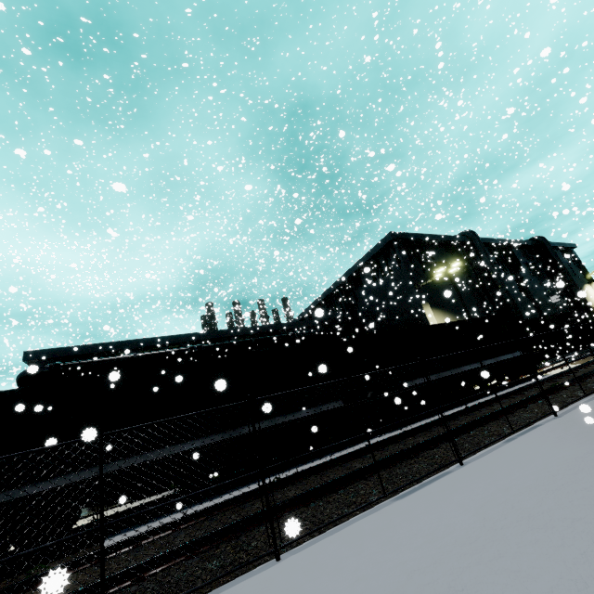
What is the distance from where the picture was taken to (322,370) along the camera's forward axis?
13.1 ft

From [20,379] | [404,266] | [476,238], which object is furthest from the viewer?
[476,238]

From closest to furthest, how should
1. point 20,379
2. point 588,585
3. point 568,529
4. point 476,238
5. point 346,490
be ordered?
point 588,585 < point 568,529 < point 346,490 < point 20,379 < point 476,238

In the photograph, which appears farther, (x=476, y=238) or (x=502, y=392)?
(x=476, y=238)

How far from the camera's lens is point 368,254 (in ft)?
107

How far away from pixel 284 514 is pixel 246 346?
23169 mm

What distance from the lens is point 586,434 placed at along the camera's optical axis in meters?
6.00

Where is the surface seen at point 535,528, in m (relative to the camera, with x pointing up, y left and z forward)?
(-2.63, -2.71, 3.38)

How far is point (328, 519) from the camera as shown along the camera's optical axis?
496 cm

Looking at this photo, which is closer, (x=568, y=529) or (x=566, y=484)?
(x=568, y=529)

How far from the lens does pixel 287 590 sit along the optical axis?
3.38 meters

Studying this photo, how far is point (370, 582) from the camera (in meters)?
3.10

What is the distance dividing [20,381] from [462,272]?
4122 centimetres

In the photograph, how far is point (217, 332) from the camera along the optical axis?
92.6 ft

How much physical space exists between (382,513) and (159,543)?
14.7ft

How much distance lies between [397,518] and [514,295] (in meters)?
40.4

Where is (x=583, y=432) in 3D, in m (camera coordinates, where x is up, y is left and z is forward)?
(-2.86, -6.07, 6.30)

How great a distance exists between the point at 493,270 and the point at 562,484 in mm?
34411

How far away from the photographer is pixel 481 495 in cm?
443

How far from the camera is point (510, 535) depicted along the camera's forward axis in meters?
3.32

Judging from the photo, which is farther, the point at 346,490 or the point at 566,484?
the point at 346,490

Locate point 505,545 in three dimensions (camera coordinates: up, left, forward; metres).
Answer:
(-2.68, -2.25, 3.20)

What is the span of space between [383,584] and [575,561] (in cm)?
188
